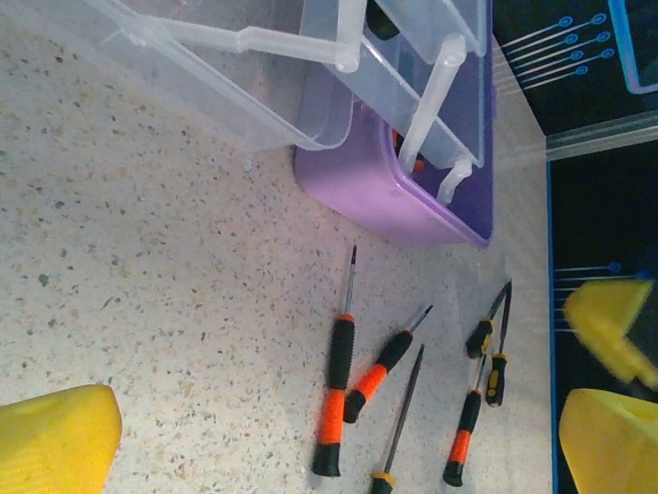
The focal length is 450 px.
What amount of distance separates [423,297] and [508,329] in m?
0.233

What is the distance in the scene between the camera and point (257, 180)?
248 mm

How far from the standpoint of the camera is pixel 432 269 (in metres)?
0.405

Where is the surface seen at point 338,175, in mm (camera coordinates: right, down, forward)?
(5, -39, 246)

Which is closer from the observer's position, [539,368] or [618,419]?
[618,419]

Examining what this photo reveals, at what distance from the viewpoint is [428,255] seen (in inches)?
15.88

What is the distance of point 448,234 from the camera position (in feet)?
0.967

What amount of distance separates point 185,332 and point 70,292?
0.053 meters

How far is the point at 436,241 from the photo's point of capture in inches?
12.43

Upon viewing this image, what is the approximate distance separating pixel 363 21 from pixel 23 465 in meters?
0.151

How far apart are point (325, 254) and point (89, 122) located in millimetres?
153

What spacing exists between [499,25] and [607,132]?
31.9 cm

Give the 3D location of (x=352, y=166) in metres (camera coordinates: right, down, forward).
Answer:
(0.012, -0.042, 0.235)

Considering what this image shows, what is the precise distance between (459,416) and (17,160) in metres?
0.401

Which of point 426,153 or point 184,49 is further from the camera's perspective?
point 426,153

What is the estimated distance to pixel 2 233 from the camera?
0.152 metres

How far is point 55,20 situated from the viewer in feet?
0.564

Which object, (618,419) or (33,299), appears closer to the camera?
(618,419)

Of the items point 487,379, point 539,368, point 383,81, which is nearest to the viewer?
point 383,81

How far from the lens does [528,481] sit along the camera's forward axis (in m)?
0.556

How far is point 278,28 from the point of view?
10.77 inches

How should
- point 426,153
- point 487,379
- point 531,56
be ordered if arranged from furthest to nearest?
point 531,56 → point 487,379 → point 426,153

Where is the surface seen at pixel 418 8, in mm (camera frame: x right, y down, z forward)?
(30, -80, 148)
